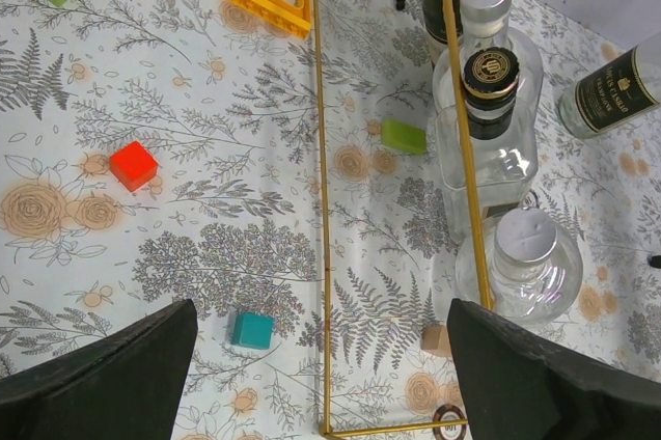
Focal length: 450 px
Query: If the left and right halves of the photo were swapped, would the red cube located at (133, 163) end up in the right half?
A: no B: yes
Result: B
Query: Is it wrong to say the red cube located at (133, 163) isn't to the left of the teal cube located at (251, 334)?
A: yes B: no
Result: A
